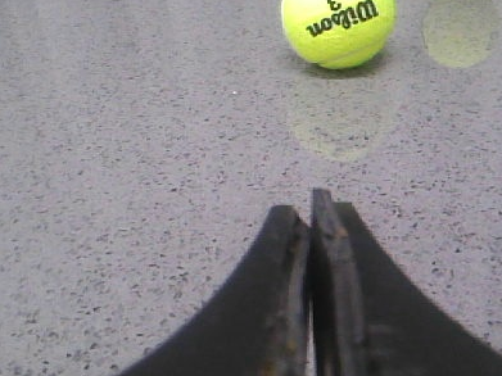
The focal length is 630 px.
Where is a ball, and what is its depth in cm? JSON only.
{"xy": [337, 1], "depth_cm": 35.6}
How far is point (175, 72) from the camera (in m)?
0.399
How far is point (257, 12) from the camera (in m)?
0.507
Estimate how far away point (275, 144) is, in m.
0.310
